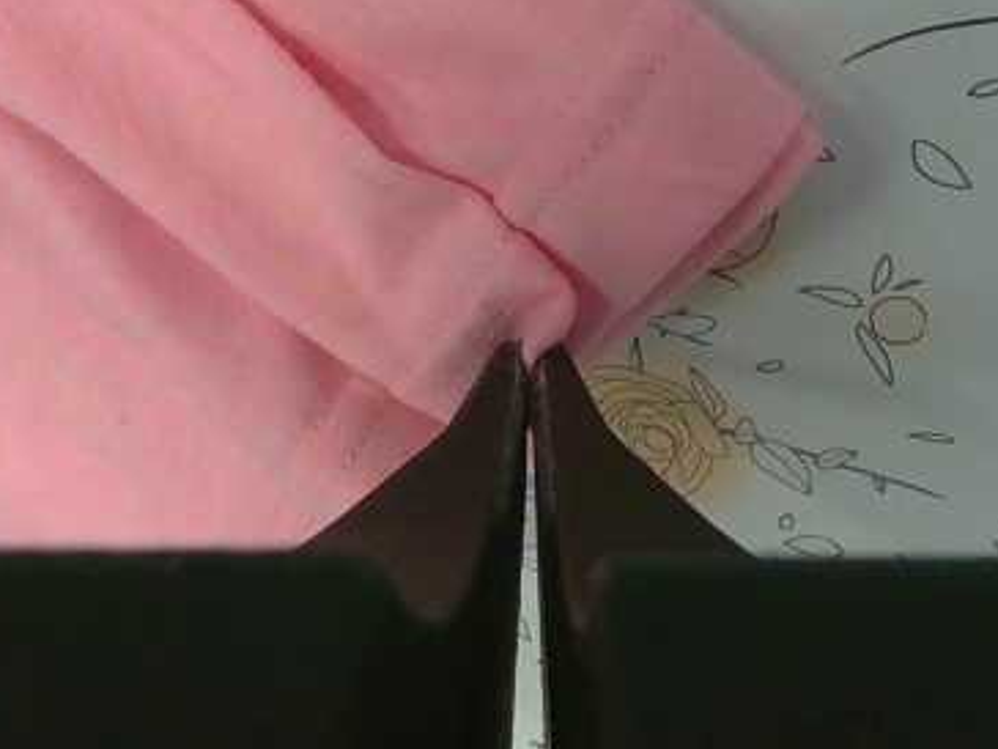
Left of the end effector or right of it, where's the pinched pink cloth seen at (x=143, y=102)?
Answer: Left.
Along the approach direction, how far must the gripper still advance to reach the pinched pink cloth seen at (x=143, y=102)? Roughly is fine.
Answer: ~1 in.
